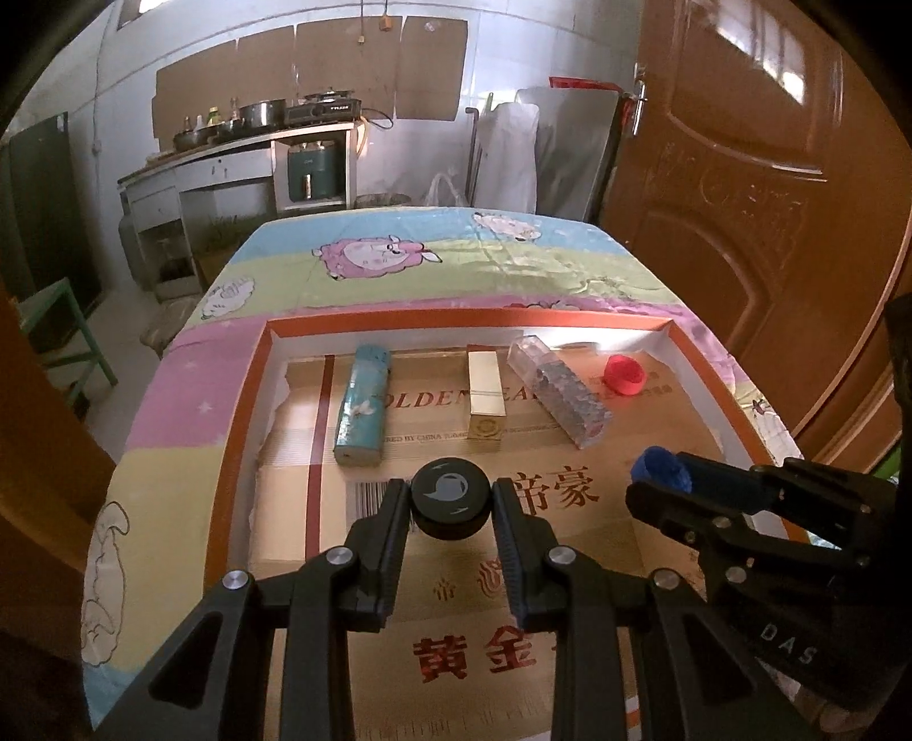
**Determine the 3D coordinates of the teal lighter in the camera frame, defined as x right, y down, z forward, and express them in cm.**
(-4.3, 1.6, 16.0)

